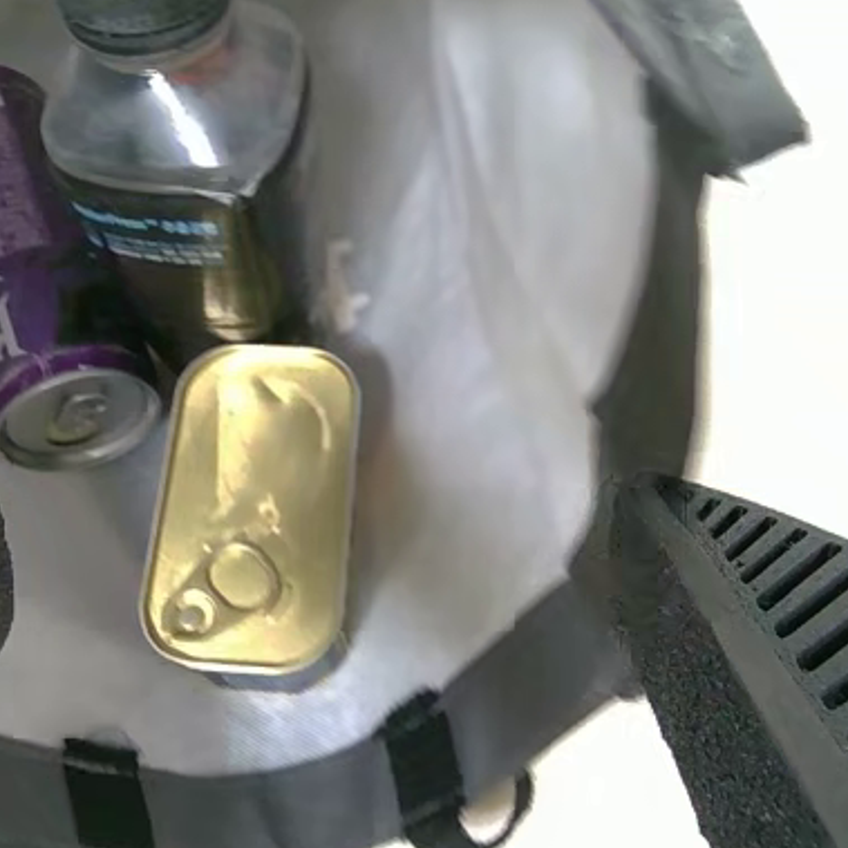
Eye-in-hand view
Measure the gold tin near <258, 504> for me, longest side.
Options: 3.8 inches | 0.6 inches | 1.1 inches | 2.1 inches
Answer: 3.8 inches
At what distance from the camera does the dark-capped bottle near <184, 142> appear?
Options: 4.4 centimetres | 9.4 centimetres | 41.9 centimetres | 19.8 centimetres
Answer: 19.8 centimetres
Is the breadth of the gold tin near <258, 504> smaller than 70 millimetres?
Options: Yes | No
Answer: Yes
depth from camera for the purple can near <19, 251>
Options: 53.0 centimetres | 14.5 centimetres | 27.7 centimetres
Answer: 27.7 centimetres
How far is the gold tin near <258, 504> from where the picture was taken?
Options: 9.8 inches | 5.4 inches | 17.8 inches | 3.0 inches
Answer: 9.8 inches
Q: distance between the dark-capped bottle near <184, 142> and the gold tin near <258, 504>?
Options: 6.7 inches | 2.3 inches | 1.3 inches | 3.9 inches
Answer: 3.9 inches
